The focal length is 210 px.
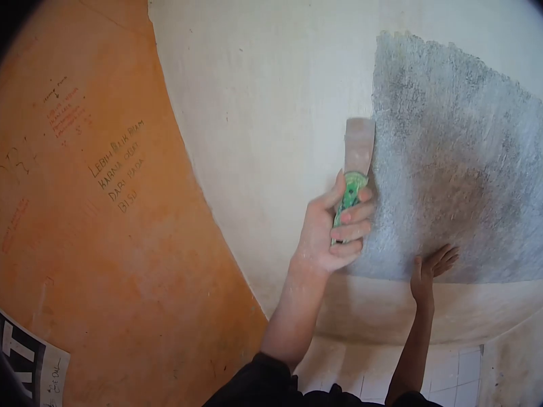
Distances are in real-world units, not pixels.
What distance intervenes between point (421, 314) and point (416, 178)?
312 mm

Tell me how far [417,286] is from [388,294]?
8.45 inches

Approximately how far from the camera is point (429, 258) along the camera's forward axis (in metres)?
0.37

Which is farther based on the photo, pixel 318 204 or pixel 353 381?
pixel 353 381

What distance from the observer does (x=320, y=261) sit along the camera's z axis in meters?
0.25

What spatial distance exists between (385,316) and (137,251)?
34.41 inches

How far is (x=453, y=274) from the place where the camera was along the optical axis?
0.39 m

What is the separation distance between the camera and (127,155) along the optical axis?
0.854ft

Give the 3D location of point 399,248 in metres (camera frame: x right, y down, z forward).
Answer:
(0.281, 0.099, 0.391)

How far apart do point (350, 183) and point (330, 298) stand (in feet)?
1.84

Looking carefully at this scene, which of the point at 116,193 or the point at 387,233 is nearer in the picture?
the point at 116,193

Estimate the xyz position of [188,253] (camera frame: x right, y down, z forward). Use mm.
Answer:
(-186, 109, 432)

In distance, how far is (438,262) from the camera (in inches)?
13.89

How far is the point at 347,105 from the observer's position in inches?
9.63

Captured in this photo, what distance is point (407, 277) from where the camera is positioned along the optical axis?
456mm

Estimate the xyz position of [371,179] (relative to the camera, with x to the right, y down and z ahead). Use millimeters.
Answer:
(162, -40, 312)

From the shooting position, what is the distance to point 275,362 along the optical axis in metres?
0.29

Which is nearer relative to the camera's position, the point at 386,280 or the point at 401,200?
the point at 401,200

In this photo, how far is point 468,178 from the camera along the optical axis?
0.23m

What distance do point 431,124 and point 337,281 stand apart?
1.638 feet

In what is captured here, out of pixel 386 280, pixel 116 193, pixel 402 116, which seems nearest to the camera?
pixel 402 116

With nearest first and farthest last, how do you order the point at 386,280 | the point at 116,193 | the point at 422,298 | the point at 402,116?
the point at 402,116 → the point at 116,193 → the point at 422,298 → the point at 386,280

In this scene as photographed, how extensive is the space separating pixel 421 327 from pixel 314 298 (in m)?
0.30
